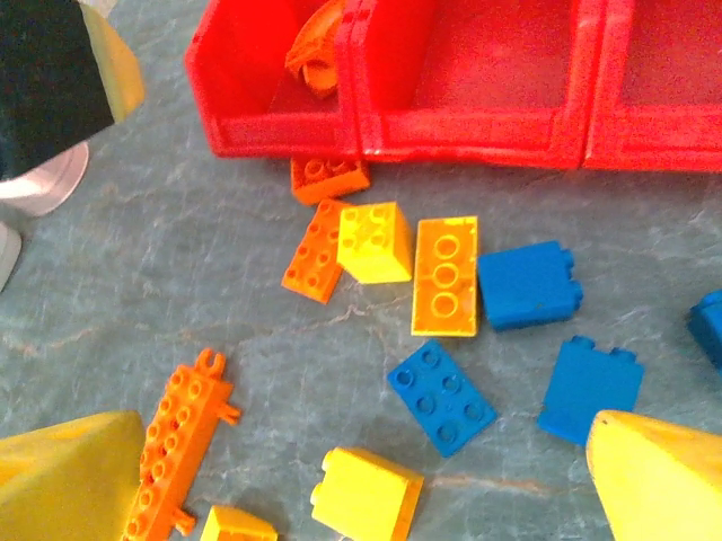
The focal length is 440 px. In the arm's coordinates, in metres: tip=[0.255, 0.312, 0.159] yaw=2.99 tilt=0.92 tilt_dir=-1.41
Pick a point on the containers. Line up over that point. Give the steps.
Containers: at (451, 144)
Spot straight below the gripper: (469, 443)
Gap right in the picture ≈ 0.008 m (measured in the arm's xy plane; from this camera angle, the point appears left of the landing spot)
Gap up in the picture ≈ 0.150 m
Picture right, in the arm's axes = (cos(yaw), sin(yaw)) = (cos(2.99), sin(2.99)) = (-0.989, 0.151)
Picture up, in the arm's axes = (-sin(yaw), cos(yaw)) = (-0.151, -0.989)
Move = gap right * picture right + gap up * picture up = 0.008 * (-0.989, 0.151) + 0.150 * (-0.151, -0.989) = (-0.031, -0.147) m
Goal = tip + move = (0.255, 0.312) + (-0.031, -0.147) = (0.224, 0.165) m
Distance to move = sqrt((-0.031)^2 + (-0.147)^2) = 0.150 m
Lined up to begin with (within 0.02 m)? 0.150 >= 0.02, so no
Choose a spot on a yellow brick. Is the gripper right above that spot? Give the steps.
Yellow brick: at (367, 493)
Spot straight below the gripper: (469, 443)
Gap right in the picture ≈ -0.045 m
Gap up in the picture ≈ -0.020 m
Picture right, in the arm's axes = (cos(yaw), sin(yaw)) = (cos(2.99), sin(2.99)) = (-0.989, 0.151)
Picture up, in the arm's axes = (-sin(yaw), cos(yaw)) = (-0.151, -0.989)
Move = gap right * picture right + gap up * picture up = -0.045 * (-0.989, 0.151) + (-0.020) * (-0.151, -0.989) = (0.048, 0.013) m
Goal = tip + move = (0.255, 0.312) + (0.048, 0.013) = (0.303, 0.325) m
Distance to move = sqrt(0.048^2 + 0.013^2) = 0.050 m
Lined up (within 0.02 m)? 0.050 >= 0.02, so no
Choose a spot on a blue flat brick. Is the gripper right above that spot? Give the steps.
Blue flat brick: at (442, 397)
Spot straight below the gripper: (469, 443)
Gap right in the picture ≈ -0.011 m
Gap up in the picture ≈ 0.021 m
Picture right, in the arm's axes = (cos(yaw), sin(yaw)) = (cos(2.99), sin(2.99)) = (-0.989, 0.151)
Picture up, in the arm's axes = (-sin(yaw), cos(yaw)) = (-0.151, -0.989)
Move = gap right * picture right + gap up * picture up = -0.011 * (-0.989, 0.151) + 0.021 * (-0.151, -0.989) = (0.008, -0.022) m
Goal = tip + move = (0.255, 0.312) + (0.008, -0.022) = (0.263, 0.290) m
Distance to move = sqrt(0.008^2 + (-0.022)^2) = 0.023 m
Lined up (within 0.02 m)? 0.023 >= 0.02, so no
